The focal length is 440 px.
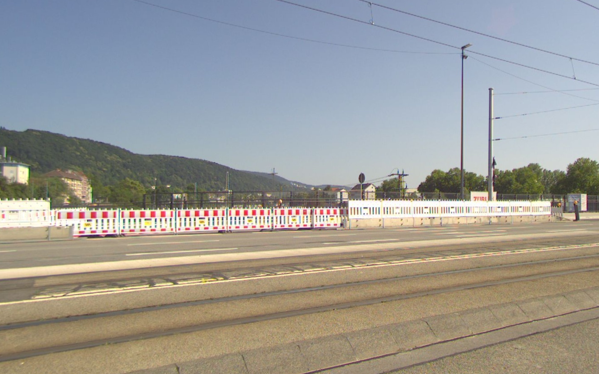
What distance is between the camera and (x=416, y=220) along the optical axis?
24722 millimetres

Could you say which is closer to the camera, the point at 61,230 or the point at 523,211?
the point at 61,230

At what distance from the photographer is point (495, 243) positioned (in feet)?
38.1

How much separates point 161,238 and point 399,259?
10038mm

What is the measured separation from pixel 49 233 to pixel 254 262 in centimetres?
1145

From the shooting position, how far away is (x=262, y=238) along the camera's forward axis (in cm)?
1550

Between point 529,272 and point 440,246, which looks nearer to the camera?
point 529,272

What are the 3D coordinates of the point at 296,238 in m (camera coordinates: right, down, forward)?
(-0.10, 1.73, 15.57)

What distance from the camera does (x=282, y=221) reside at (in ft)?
78.7

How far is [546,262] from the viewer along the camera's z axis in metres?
8.28

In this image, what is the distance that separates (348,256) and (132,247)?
6745 mm

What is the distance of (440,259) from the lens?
340 inches

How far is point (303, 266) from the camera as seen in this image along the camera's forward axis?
7.82 m

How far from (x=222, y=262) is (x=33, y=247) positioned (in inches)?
302

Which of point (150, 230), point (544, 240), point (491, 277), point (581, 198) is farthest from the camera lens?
point (581, 198)

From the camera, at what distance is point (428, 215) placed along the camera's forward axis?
25.1 meters

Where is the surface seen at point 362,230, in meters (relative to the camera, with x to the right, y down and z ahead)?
(2.78, 1.81, 19.16)

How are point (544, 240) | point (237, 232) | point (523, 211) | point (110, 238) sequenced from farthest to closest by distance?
point (523, 211), point (237, 232), point (110, 238), point (544, 240)

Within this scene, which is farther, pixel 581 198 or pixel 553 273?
pixel 581 198

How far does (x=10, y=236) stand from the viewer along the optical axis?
16.0 meters

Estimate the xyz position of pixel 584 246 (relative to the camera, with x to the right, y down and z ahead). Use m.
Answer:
(7.22, 1.44, 10.82)

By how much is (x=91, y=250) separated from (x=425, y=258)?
351 inches

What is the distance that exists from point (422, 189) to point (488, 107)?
8.03 metres
